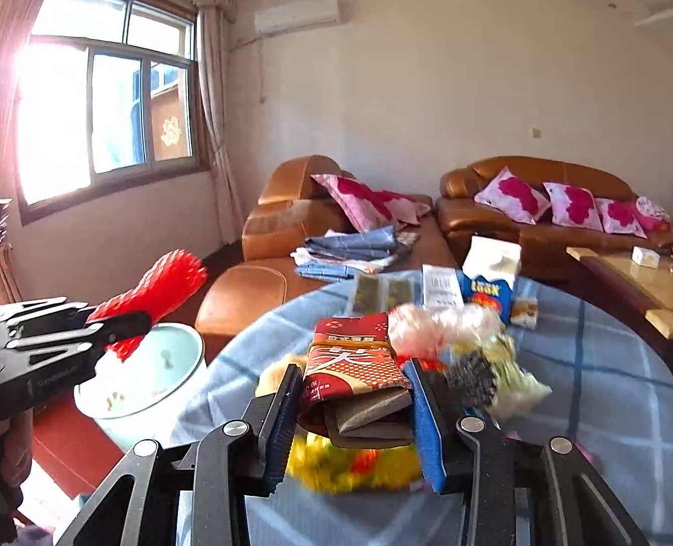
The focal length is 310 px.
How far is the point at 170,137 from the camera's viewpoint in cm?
221.4

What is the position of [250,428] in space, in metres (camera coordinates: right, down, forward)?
(-0.024, 0.042, 0.075)

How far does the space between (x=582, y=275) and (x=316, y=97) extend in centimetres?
251.9

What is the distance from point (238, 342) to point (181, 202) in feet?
7.396

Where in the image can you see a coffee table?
(654, 284)

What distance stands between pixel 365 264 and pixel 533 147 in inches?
92.99

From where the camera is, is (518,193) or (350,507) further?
(518,193)

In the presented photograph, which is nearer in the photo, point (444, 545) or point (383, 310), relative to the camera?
point (444, 545)

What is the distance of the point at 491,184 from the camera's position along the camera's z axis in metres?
2.059

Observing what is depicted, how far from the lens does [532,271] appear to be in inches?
67.80

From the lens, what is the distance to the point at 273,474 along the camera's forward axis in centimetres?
6.7

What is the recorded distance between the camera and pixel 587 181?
193.5 centimetres

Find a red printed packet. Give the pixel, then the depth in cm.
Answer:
[354, 359], 12.9 cm

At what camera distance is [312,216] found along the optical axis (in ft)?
4.869

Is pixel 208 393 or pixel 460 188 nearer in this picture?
pixel 208 393

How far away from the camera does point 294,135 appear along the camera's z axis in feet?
8.778

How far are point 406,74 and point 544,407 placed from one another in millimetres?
2833

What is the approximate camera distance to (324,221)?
1.533 meters

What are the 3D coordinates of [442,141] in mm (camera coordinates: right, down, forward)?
(924, -1176, 2454)
